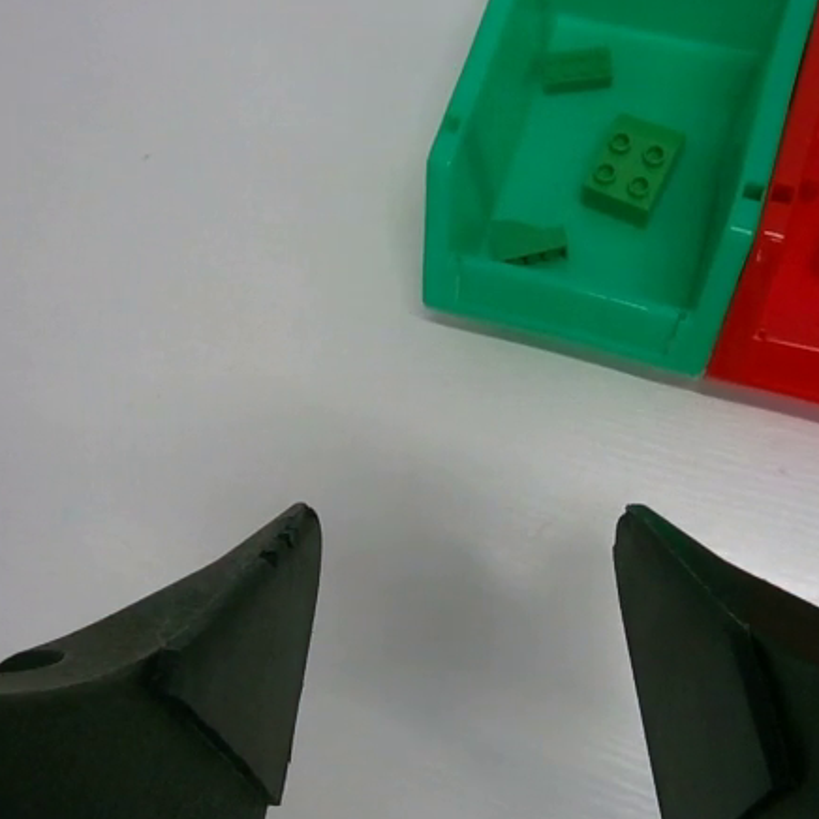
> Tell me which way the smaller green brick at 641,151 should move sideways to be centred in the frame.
left
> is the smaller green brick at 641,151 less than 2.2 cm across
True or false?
false
